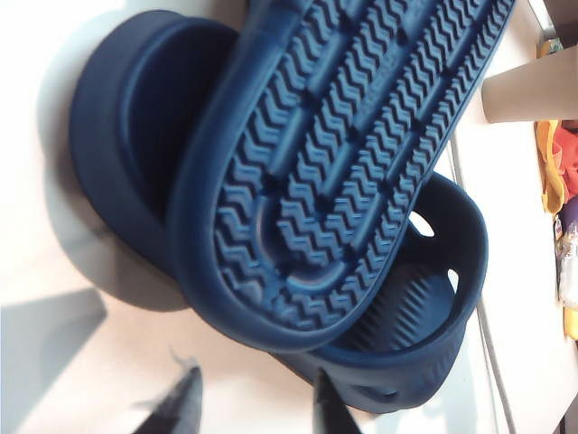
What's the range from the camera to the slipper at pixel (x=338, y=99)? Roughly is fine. approx. 13 cm
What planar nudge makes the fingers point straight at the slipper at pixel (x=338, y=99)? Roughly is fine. 2 cm to the right; 5 cm up
